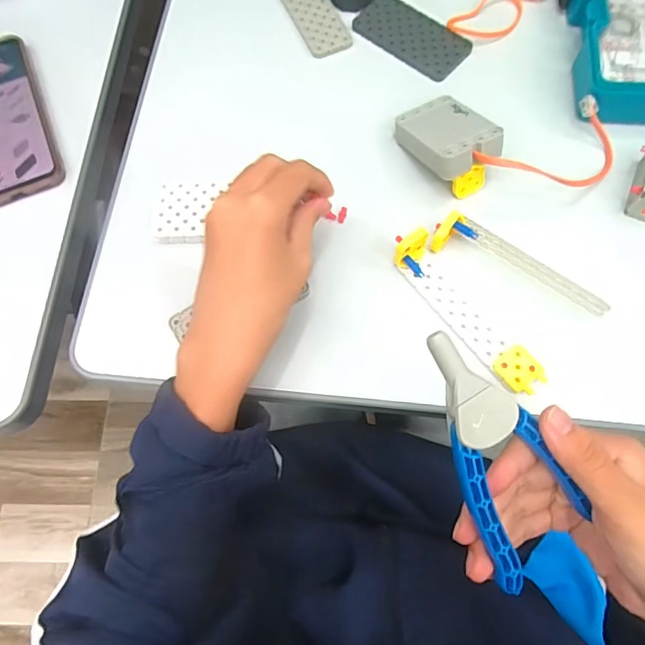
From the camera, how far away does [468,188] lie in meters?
0.371

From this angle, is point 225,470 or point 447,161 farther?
point 447,161

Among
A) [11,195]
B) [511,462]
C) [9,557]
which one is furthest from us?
[9,557]

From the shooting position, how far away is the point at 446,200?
0.380 meters

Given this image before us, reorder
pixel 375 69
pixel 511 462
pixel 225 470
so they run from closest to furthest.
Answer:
pixel 511 462 → pixel 225 470 → pixel 375 69

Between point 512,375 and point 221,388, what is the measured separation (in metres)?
0.189

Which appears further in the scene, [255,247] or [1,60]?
[1,60]

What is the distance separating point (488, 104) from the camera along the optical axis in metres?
0.408

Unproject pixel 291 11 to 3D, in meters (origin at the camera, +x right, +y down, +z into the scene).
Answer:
(-0.027, -0.277, 0.442)

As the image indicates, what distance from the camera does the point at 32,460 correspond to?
93.7 centimetres

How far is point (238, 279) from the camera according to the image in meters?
0.264

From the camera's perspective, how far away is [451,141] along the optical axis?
13.60 inches

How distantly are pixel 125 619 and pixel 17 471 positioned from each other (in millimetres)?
802

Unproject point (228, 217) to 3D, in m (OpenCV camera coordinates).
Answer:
(-0.051, -0.057, 0.265)

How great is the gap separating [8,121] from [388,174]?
312mm

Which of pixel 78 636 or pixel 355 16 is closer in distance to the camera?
pixel 78 636

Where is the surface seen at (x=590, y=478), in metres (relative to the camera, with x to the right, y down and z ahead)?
(0.123, 0.072, 0.216)

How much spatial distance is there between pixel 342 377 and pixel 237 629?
0.560 feet

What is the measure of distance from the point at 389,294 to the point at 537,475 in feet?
0.518

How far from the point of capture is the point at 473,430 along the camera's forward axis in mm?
225

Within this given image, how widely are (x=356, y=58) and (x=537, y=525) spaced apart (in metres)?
0.387

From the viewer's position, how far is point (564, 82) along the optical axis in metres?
0.404

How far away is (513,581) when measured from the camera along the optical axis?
0.228 m
